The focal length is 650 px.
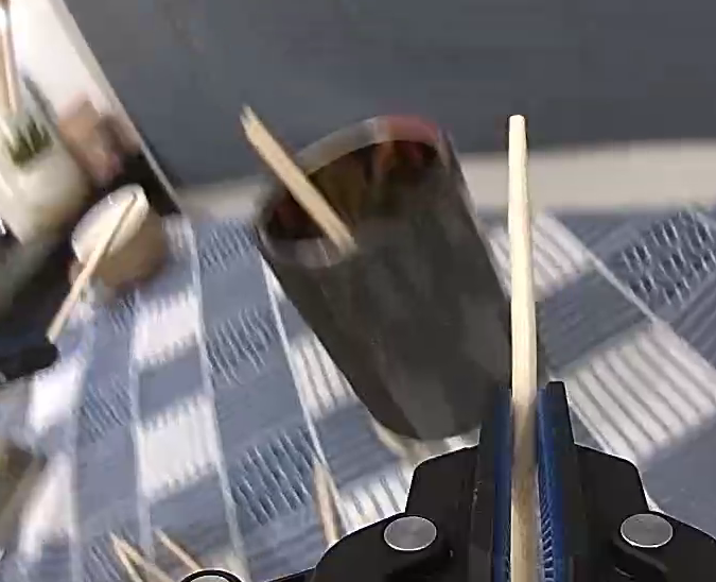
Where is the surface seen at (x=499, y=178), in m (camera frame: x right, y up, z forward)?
(0.118, 0.094, 0.534)

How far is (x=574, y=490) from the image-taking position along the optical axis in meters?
0.09

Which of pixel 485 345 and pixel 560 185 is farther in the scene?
pixel 560 185

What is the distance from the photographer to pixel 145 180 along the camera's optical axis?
2.642 feet

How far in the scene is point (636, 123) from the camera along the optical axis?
1.513ft

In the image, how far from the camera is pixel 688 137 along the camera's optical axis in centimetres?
44.6

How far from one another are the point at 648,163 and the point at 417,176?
0.23 meters

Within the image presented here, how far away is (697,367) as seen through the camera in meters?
0.33

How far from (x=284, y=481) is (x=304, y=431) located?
0.04 meters

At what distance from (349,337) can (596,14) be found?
0.951 ft

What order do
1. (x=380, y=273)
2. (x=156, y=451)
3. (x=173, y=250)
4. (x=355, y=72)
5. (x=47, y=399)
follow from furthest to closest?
1. (x=173, y=250)
2. (x=47, y=399)
3. (x=355, y=72)
4. (x=156, y=451)
5. (x=380, y=273)

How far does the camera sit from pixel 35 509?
0.49m

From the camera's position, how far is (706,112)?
1.383 feet

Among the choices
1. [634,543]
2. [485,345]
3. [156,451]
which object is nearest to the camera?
[634,543]

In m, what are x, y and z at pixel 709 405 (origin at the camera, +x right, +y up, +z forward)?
(0.184, -0.064, 0.309)

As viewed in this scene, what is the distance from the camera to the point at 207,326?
1.859ft

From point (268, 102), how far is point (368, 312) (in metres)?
0.39

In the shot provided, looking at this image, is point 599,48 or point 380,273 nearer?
point 380,273

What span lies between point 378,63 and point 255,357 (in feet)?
0.86

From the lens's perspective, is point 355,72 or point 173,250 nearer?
point 355,72

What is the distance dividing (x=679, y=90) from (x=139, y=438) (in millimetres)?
496

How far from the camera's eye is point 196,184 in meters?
0.79

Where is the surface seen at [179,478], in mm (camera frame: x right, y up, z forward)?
(-133, -134, 448)
